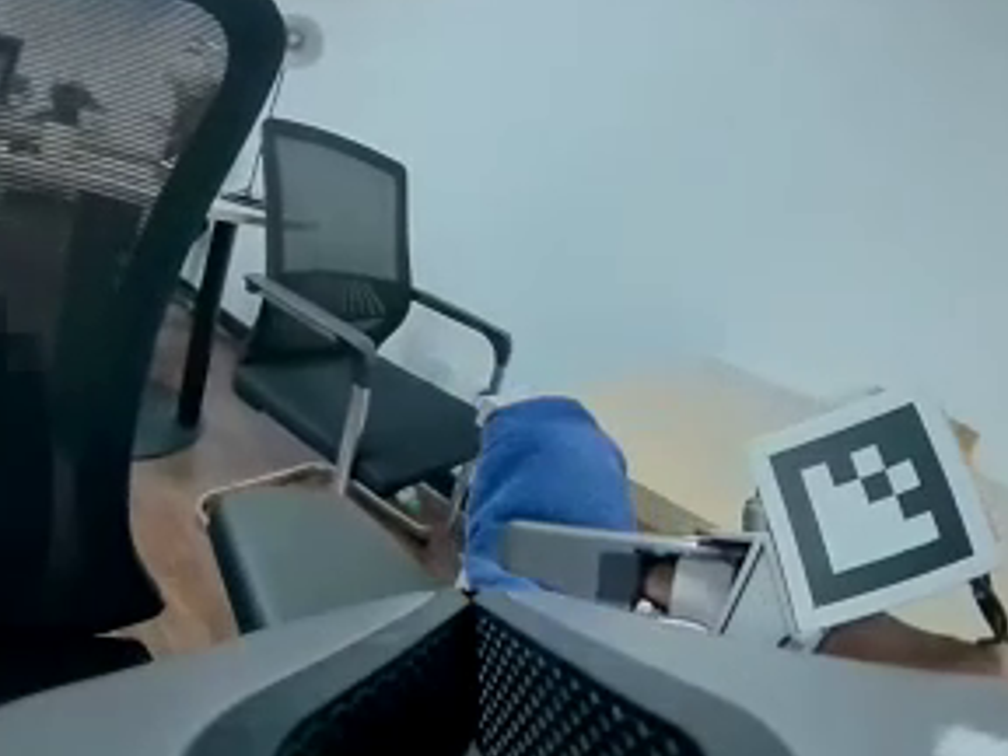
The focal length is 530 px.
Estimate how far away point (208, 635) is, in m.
0.89
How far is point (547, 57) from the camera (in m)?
1.49
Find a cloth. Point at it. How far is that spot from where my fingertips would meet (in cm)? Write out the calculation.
Where the fingertips would meet: pixel (492, 580), depth: about 11.0 cm
Cloth: pixel (544, 467), depth: about 24.7 cm
Ahead = object depth - fingertip depth = 24.7 - 11.0 = 13.7 cm
Right of the fingertips: about 3.4 cm
Down from the fingertips: about 0.9 cm
Straight-line distance = sqrt(ahead^2 + right^2 + down^2) = sqrt(13.7^2 + 3.4^2 + 0.9^2) = 14.1 cm
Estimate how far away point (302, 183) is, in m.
1.13
